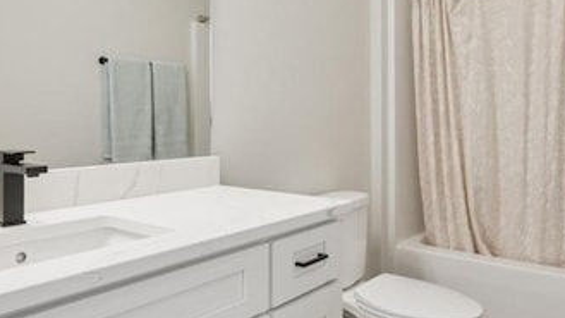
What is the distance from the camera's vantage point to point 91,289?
785 millimetres

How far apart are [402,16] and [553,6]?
695 mm

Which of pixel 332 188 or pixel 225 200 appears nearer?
pixel 225 200

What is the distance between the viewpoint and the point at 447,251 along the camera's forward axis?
8.06 feet

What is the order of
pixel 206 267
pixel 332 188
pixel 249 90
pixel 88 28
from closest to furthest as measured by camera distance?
pixel 206 267
pixel 88 28
pixel 249 90
pixel 332 188

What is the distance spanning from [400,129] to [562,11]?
901 millimetres

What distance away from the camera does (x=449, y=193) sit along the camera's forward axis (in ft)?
8.28

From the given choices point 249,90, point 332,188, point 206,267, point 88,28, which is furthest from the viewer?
point 332,188

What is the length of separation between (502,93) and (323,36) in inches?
35.6

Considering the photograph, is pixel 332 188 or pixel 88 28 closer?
pixel 88 28

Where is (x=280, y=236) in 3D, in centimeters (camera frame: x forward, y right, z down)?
(114, 0, 17)

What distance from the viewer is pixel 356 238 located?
209 cm

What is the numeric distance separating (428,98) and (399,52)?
28 centimetres

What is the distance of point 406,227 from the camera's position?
8.63 feet

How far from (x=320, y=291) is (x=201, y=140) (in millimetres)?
688

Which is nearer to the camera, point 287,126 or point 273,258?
point 273,258

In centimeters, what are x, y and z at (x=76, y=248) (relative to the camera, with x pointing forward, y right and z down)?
(118, -46, 20)

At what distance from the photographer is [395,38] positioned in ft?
8.21

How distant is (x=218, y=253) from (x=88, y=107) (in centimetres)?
64

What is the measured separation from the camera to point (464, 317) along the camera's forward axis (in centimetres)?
167

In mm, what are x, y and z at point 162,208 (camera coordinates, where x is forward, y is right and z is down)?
(1310, -303, 123)

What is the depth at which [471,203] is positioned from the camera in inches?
97.7

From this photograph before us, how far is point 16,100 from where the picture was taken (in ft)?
3.98
